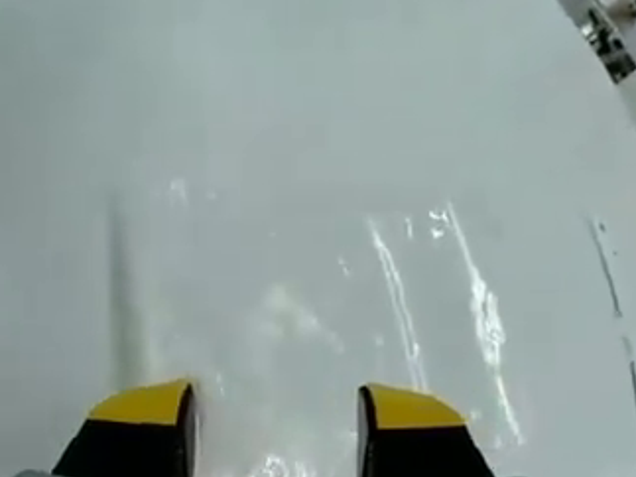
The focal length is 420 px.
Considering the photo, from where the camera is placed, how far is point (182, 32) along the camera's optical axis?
217mm

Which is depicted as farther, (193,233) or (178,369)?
(193,233)

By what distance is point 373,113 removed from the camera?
0.267m

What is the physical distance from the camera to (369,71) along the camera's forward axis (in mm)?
284

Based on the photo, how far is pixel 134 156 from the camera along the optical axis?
17.7 centimetres

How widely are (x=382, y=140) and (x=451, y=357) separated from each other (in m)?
0.141

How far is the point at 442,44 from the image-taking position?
362 mm

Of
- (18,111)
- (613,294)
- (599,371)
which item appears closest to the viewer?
(18,111)

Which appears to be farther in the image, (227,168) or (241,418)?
(227,168)

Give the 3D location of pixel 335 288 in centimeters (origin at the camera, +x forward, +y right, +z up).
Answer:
(20.3, 0.9, -2.5)

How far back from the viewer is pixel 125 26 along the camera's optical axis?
0.199m

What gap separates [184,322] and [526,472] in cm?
23.5

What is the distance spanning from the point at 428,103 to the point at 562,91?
0.348 metres

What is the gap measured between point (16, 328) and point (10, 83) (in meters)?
0.122

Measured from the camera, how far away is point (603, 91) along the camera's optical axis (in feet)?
2.202

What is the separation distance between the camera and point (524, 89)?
16.58 inches

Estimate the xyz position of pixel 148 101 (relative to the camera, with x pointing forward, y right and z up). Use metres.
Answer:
(0.190, -0.086, 0.068)

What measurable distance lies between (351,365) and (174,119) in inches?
5.87

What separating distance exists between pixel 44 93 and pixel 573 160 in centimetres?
50.8

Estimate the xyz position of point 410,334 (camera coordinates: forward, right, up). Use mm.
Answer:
(214, 49, -51)

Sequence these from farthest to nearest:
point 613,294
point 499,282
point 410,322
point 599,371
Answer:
point 613,294 → point 599,371 → point 499,282 → point 410,322

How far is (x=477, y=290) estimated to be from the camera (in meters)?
0.251

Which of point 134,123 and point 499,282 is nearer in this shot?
point 134,123
